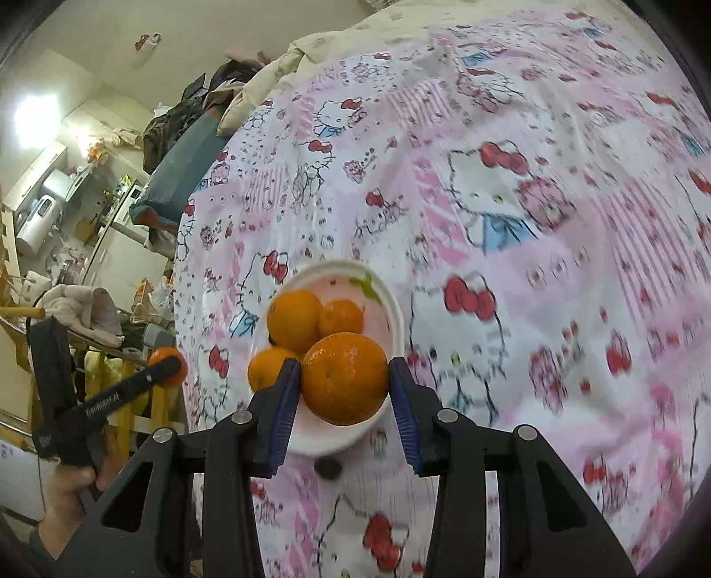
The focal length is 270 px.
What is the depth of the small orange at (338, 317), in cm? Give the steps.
Physical span ≈ 4.1 cm
Edges: (319, 319), (363, 315)
Apparent span = √((363 − 319)² + (319 − 315)²) = 44 px
Distance from the camera = focal length × physical span ÷ apparent span = 270 × 4.1 ÷ 44 = 25.2 cm
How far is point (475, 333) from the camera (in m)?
0.184
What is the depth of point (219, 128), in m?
0.643
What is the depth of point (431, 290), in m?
0.217
